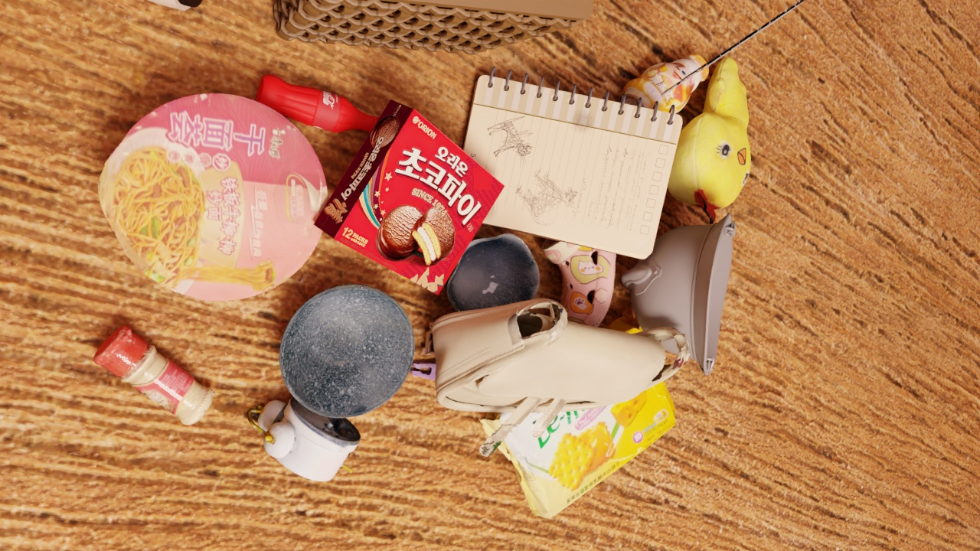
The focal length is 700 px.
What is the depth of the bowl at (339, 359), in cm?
72.0
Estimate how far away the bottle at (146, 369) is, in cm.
65.5
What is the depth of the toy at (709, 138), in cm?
86.6
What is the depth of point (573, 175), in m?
0.743
